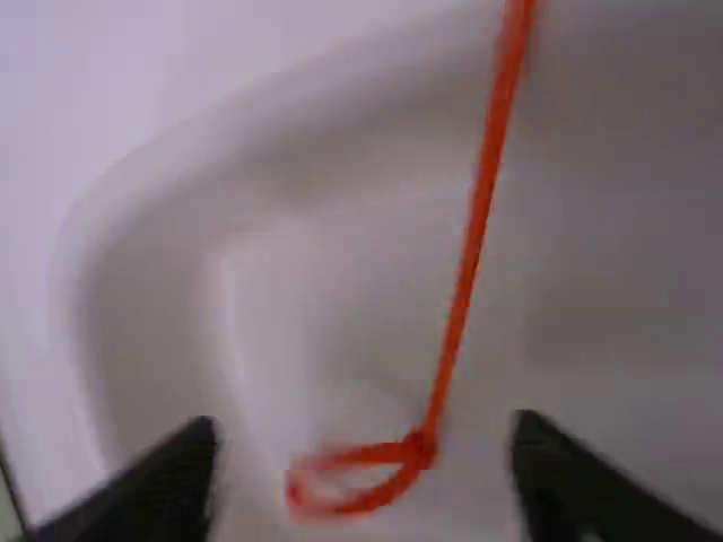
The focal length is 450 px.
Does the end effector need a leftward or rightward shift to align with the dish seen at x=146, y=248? left
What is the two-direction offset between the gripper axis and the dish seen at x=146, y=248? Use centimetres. left: 6.2 and up: 2.6
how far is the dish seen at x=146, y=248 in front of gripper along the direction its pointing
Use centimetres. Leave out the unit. 4.4
